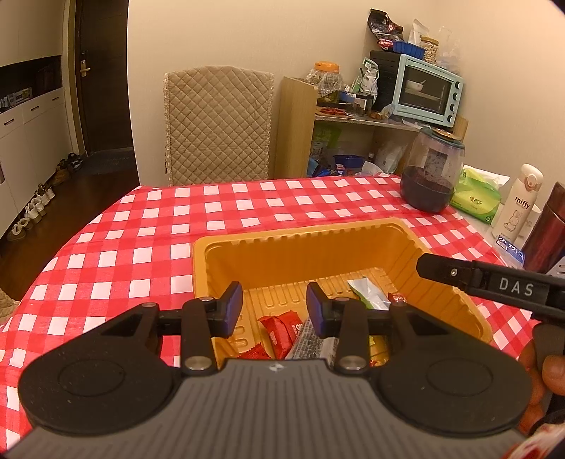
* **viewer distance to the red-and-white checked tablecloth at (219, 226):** 15.5 in.
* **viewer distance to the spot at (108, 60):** 74.3 in.
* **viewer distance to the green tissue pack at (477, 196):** 19.2 in.
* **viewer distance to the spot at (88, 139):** 91.2 in.
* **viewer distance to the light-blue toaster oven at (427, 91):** 39.5 in.
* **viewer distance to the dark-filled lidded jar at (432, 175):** 17.3 in.
